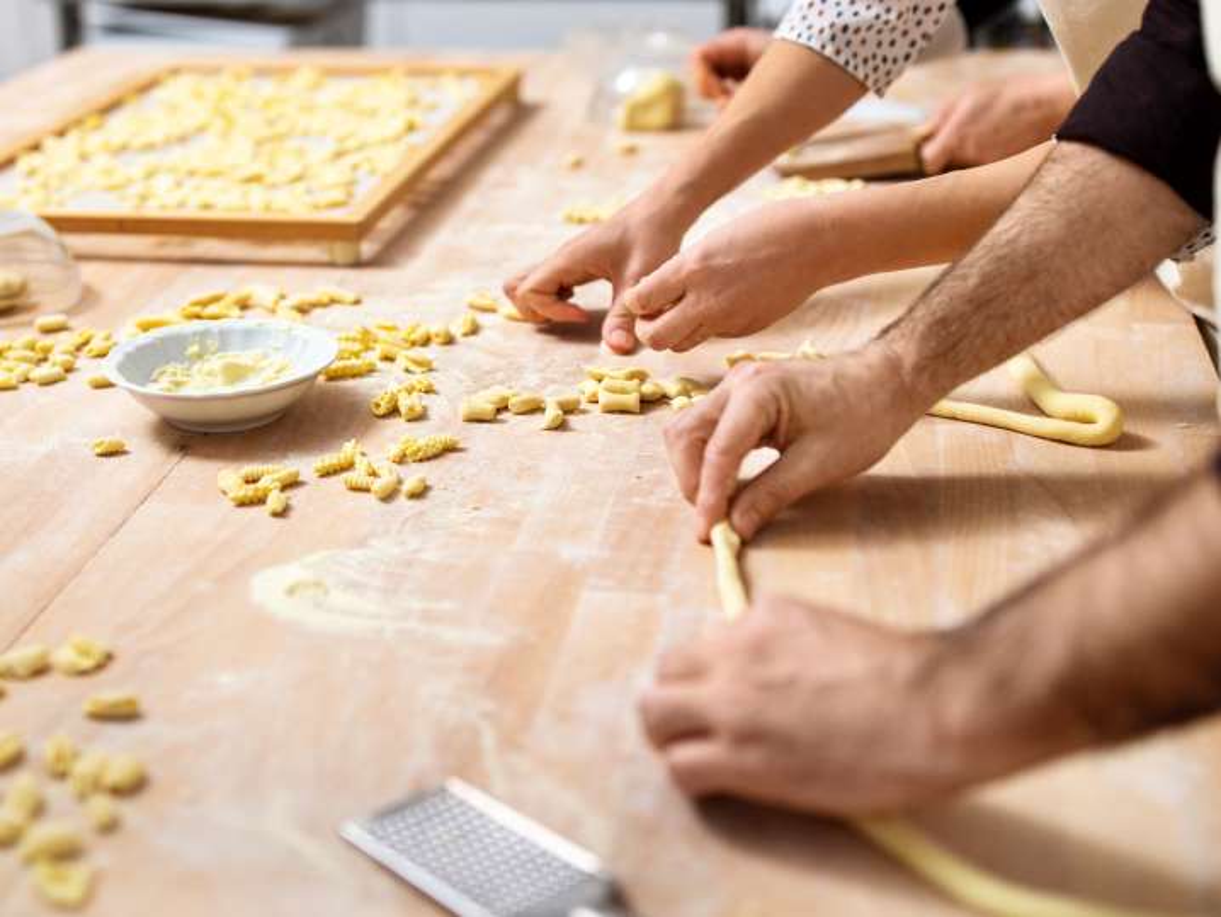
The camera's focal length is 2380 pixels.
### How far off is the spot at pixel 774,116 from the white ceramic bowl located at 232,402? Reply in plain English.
Looks like 0.41 m.

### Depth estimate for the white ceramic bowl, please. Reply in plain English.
Somewhere near 1.29 m.

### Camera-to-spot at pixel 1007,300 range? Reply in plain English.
It's roughly 1.21 m from the lens.

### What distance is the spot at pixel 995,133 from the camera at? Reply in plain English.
Close to 1.73 m.

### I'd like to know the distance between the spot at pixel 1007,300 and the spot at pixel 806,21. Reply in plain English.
It comes to 0.33 m.

